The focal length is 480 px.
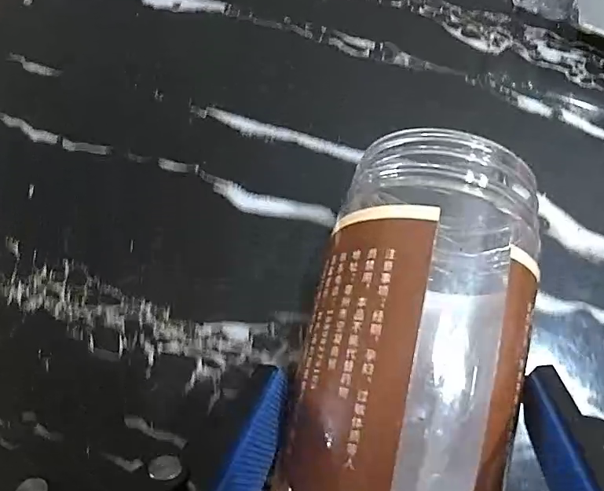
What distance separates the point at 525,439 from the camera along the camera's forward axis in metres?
0.145

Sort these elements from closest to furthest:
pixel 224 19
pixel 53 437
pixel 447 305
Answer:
pixel 447 305 < pixel 53 437 < pixel 224 19

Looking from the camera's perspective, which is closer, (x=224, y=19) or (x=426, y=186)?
(x=426, y=186)

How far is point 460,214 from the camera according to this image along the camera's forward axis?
0.111 m

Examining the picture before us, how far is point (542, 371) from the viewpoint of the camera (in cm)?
10.6

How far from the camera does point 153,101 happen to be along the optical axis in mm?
194

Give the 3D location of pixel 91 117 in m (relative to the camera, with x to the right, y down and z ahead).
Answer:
(-0.094, -0.054, 0.192)

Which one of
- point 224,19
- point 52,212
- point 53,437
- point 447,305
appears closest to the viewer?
point 447,305

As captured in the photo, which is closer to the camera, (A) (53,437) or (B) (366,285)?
(B) (366,285)

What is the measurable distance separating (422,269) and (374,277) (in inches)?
0.45

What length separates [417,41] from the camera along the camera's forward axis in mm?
202

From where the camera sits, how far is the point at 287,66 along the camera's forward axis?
19.8 cm

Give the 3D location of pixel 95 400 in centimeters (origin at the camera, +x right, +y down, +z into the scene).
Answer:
(-7.6, 5.3, 15.5)

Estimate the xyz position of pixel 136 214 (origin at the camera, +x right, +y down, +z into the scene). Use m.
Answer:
(-0.064, -0.012, 0.177)

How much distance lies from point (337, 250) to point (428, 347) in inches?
1.41

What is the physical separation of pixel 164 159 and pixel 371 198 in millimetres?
99

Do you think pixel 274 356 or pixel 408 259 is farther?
pixel 274 356

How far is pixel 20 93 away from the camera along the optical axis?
7.86 inches

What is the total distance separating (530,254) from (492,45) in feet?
0.445

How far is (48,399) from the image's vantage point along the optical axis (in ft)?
0.508

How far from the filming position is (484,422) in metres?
0.096

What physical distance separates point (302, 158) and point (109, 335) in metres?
0.097

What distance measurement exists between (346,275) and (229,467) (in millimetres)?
53
